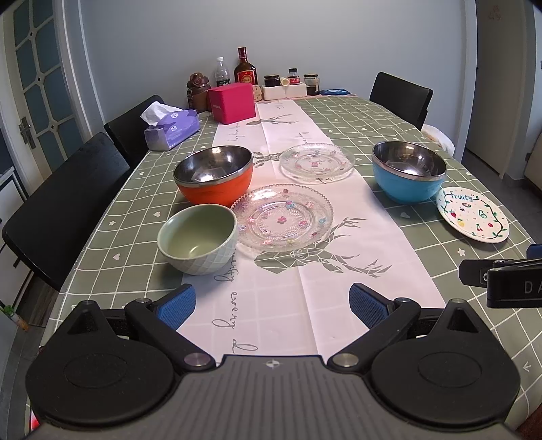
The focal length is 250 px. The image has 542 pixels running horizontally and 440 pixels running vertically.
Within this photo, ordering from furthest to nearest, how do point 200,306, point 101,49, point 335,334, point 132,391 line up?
point 101,49 > point 200,306 > point 335,334 > point 132,391

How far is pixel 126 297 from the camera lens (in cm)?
27.6

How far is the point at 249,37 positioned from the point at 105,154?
0.808 metres

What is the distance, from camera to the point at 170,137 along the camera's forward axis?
0.637 m

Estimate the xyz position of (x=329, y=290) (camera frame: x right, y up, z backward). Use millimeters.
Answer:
(63, -71, -266)

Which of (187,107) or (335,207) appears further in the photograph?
(187,107)

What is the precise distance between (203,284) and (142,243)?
144mm

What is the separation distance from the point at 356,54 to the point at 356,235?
3.569 ft

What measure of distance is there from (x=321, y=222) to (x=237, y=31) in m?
1.010

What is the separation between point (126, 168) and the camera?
590 millimetres

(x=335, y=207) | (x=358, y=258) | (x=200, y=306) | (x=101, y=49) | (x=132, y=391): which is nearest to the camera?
(x=132, y=391)

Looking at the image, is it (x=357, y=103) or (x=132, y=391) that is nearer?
(x=132, y=391)

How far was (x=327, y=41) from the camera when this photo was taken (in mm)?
914

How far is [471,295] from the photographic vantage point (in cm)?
22.4

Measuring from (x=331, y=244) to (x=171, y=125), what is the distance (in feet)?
1.866

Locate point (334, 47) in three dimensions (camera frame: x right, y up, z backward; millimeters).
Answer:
(289, 827, -937)

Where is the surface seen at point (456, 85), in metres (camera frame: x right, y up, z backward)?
(1.095, 0.834, -1.023)

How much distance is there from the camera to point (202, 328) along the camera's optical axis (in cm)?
24.2

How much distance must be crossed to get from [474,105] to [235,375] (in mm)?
3089

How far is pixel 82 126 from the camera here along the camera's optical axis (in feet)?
3.266

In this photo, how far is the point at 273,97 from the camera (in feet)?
3.238

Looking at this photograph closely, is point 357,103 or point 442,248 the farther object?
point 357,103

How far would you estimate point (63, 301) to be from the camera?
0.267 metres
